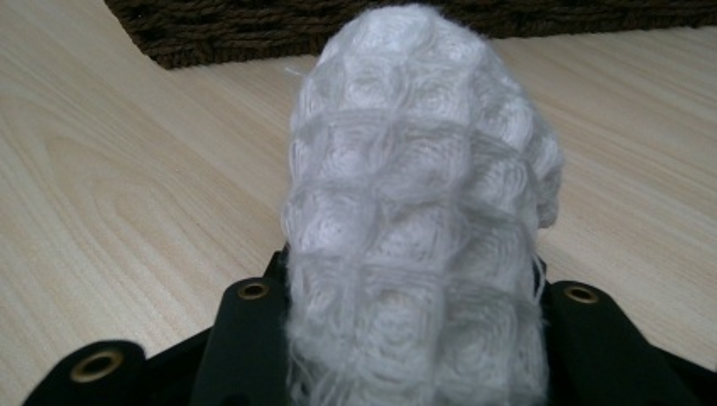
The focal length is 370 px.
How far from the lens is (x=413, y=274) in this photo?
6.1 cm

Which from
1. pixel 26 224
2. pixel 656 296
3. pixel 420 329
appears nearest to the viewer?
pixel 420 329

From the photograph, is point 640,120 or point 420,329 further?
point 640,120

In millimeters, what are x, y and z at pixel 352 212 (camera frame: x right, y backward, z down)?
(-1, -66, 2)

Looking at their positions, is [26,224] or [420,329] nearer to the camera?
[420,329]

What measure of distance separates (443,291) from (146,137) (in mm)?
160

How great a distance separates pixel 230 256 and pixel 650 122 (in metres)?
0.19

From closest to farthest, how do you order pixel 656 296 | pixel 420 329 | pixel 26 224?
pixel 420 329
pixel 656 296
pixel 26 224

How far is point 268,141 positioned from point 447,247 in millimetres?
121

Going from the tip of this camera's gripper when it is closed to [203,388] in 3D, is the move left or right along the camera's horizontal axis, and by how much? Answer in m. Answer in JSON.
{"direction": "left", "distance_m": 0.031}

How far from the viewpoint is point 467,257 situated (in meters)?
0.06

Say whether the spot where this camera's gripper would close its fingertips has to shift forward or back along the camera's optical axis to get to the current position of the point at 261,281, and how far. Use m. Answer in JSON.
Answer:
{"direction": "back", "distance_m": 0.035}

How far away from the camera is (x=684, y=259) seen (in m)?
0.13

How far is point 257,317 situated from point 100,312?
10.1cm

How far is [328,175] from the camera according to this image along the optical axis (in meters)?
0.07

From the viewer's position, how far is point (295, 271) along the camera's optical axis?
70mm

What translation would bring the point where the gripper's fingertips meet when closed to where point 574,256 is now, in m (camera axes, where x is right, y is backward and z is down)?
(0.071, -0.023, 0.013)

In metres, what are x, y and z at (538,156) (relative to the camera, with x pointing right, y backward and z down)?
(0.036, -0.074, -0.009)

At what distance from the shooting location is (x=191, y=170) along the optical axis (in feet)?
0.52

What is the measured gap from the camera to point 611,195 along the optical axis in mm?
147

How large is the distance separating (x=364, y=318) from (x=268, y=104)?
0.453ft

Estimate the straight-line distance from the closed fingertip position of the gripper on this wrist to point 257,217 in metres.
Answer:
0.06

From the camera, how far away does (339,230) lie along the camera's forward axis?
0.07 meters

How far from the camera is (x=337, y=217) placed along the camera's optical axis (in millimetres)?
67

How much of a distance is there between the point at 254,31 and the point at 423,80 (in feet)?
0.44

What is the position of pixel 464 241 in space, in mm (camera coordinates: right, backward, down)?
(18, -63, 7)

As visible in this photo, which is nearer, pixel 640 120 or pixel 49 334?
pixel 49 334
